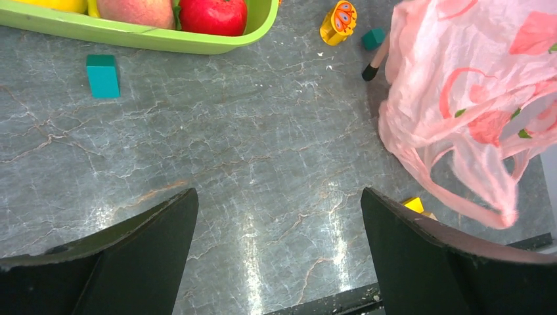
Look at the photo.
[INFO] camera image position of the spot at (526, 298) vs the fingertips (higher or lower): lower
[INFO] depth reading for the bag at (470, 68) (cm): 36
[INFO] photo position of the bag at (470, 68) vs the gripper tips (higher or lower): higher
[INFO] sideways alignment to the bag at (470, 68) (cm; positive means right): 24
